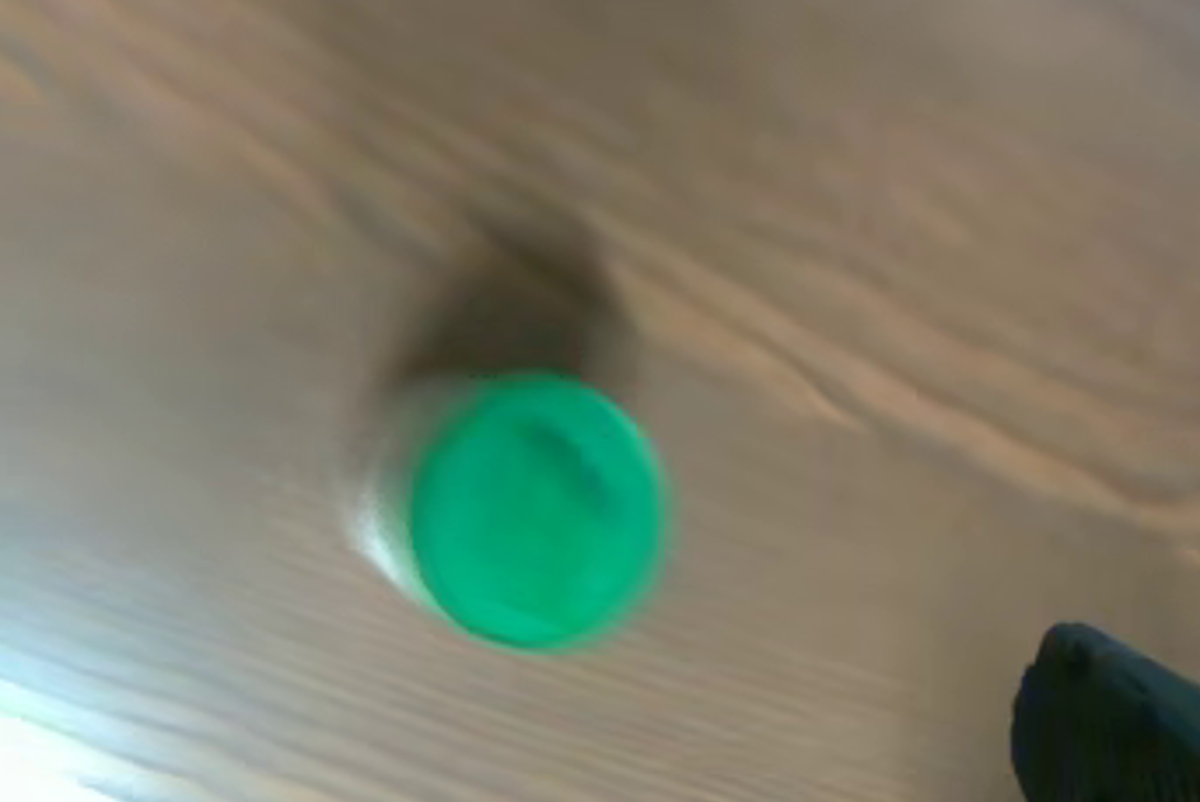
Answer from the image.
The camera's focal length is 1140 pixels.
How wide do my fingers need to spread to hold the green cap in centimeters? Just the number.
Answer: 6.6
